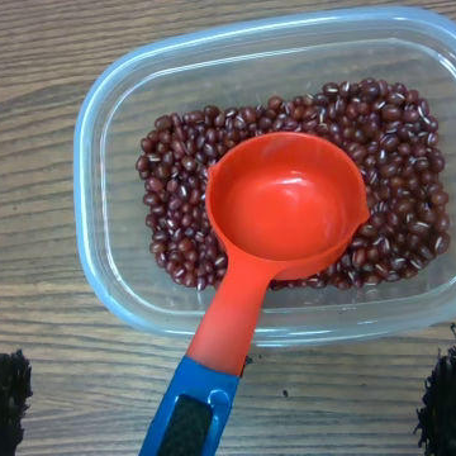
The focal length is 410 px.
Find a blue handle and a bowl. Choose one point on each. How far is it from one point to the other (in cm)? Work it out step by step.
Blue handle: at (203, 386), depth ≈ 13.3 cm
Bowl: at (228, 65), depth ≈ 16.2 cm
Offset across the image ≈ 11.6 cm
Depth offset = 16.2 - 13.3 = 2.9 cm
Straight-line distance = sqrt(offset across the image^2 + depth offset^2) = sqrt(11.6^2 + 2.9^2) = 12.0 cm
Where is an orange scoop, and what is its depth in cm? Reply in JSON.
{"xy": [288, 208], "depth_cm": 18.2}
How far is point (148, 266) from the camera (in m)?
0.19
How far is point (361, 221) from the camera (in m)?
0.16
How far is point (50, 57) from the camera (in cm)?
24.8
